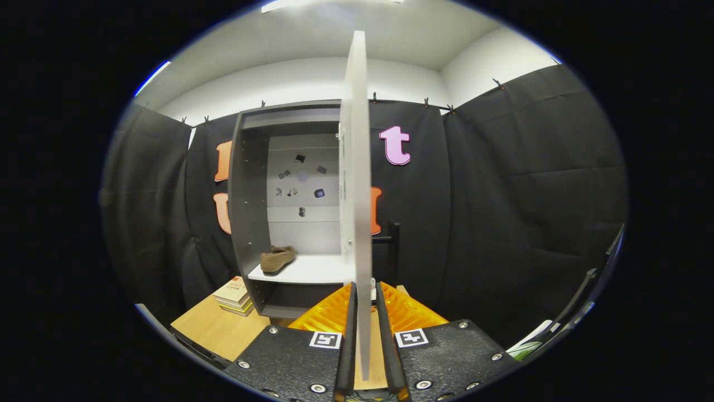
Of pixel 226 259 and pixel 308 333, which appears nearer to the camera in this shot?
pixel 308 333

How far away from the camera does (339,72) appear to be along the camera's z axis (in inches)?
34.09

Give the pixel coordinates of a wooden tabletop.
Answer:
(215,329)

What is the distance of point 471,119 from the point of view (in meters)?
0.594

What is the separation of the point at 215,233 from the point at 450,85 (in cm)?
193.2

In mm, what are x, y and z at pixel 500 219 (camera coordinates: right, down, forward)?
(526, 49, 545)

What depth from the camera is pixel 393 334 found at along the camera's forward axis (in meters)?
0.068

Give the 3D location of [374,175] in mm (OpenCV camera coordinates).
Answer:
(51, -151, 712)

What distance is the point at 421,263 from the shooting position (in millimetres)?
764

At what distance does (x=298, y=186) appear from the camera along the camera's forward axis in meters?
0.681

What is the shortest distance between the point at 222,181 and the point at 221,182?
1.5 cm

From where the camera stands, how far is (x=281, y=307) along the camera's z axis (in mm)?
502

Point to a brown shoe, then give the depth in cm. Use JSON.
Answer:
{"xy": [277, 258], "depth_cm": 46.2}

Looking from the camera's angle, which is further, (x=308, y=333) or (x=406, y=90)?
(x=406, y=90)

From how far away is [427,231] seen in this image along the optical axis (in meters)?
0.751

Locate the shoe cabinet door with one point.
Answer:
(355, 184)

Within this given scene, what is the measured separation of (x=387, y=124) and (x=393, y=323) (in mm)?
786

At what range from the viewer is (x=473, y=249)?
0.672 m

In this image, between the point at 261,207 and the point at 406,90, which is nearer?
the point at 261,207

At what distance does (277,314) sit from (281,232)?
0.366 m
